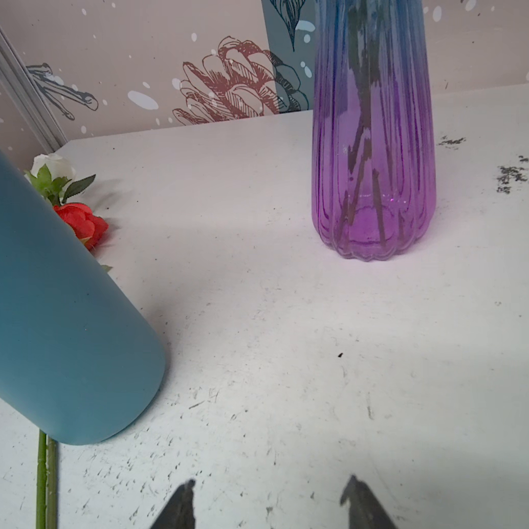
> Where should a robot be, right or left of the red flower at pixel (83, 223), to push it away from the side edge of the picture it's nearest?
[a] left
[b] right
a
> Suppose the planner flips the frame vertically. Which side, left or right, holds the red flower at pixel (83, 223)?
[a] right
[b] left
b
